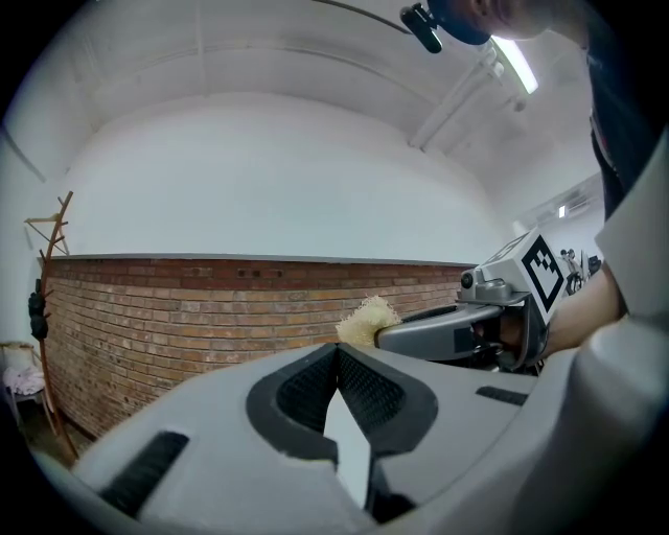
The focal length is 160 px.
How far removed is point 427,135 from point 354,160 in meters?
1.101

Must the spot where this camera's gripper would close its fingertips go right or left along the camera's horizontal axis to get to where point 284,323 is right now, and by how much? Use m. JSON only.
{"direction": "left", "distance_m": 0.250}

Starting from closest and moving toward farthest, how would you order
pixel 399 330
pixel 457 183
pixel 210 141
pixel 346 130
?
pixel 399 330 < pixel 210 141 < pixel 346 130 < pixel 457 183

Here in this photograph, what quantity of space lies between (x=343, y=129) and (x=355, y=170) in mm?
532

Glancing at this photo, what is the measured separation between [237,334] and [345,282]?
0.621m

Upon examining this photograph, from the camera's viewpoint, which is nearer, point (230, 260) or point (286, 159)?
point (230, 260)

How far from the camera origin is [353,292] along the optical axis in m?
0.891

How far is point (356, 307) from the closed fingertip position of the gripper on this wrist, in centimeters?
79.3

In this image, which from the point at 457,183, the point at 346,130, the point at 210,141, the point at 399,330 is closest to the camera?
the point at 399,330

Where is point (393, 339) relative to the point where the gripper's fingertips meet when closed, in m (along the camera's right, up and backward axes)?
(0.038, -0.004, -0.002)

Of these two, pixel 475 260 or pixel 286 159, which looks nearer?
pixel 286 159

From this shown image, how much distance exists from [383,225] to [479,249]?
1267 mm

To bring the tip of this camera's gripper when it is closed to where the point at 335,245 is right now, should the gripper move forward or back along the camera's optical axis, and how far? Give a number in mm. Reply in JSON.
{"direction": "forward", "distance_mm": 665}

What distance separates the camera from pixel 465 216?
4.412ft

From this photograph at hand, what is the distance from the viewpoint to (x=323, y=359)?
0.089 metres

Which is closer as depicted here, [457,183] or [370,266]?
[370,266]

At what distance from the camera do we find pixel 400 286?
100.3 cm

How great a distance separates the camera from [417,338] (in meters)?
0.104

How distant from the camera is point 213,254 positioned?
59.4 cm

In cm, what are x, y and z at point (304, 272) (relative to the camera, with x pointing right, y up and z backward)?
(-15.7, -3.7, -83.3)

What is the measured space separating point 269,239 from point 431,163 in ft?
6.133

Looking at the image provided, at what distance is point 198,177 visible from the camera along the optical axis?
628 mm

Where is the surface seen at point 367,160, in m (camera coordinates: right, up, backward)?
(0.253, 0.794, -1.050)

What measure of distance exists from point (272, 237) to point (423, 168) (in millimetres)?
1579

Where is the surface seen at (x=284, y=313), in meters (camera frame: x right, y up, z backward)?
(-0.244, -0.243, -0.746)

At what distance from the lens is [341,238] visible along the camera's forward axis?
797 millimetres

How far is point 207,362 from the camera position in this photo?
1.837 feet
